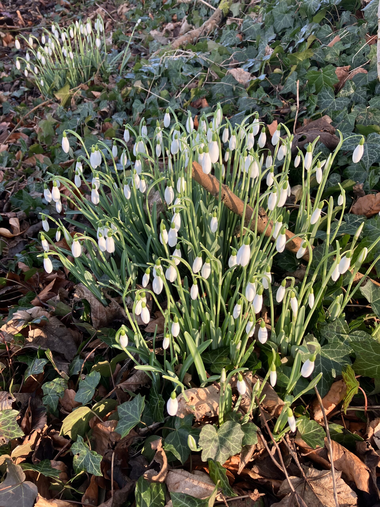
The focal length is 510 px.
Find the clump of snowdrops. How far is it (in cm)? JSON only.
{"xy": [68, 55], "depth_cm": 120.3}
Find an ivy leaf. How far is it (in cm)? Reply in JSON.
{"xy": [349, 386], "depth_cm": 49.0}
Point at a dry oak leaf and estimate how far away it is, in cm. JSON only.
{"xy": [340, 462], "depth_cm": 48.1}
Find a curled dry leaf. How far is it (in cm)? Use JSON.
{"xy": [330, 400], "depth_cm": 51.5}
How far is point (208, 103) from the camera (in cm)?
99.8
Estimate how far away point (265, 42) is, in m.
1.020
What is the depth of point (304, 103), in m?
0.863
